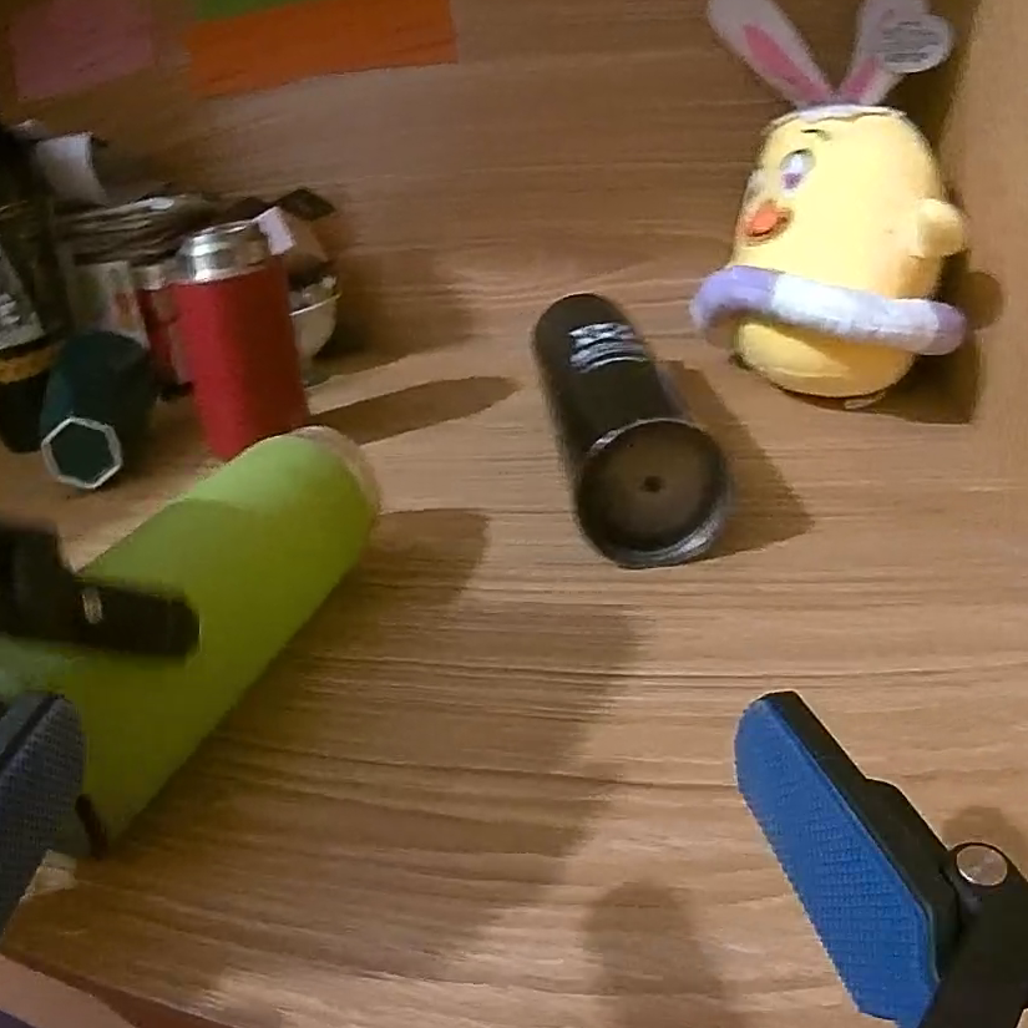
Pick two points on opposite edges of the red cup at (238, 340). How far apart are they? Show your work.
Physical span ≈ 6.0 cm
Edges: (180, 350), (292, 331)
Span in pixels = sqrt((292 - 180)^2 + (350 - 331)^2) = 114 px
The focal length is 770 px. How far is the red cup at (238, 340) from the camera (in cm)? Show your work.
Depth = focal length * physical span / span in pixels = 770 * 6.0 / 114 = 40.5 cm
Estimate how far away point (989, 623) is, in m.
0.224
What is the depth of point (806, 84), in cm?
39.4
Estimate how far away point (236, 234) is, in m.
0.365
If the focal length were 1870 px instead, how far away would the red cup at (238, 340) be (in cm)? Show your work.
Depth = focal length * physical span / span in pixels = 1870 * 6.0 / 114 = 98.4 cm
